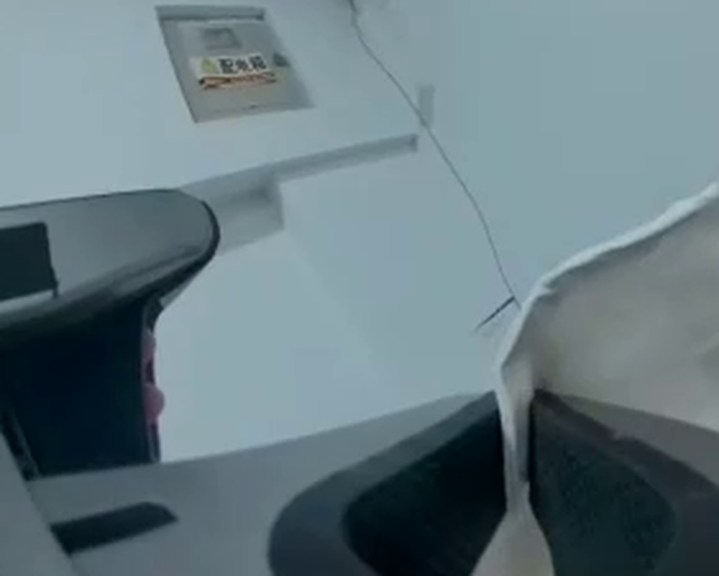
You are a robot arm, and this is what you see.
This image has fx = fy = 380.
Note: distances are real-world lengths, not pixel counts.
The vector from the spot at pixel (410,147) to the spot at pixel (487,249) has a length of 20.1 inches.
The distance from the camera to the spot at pixel (410,147) is 58.0 inches.
For the spot at pixel (715,62) versus the spot at pixel (487,249), the deeper object is the spot at pixel (487,249).
Seen from the camera, the spot at pixel (505,93) lies at a depth of 46.4 inches.
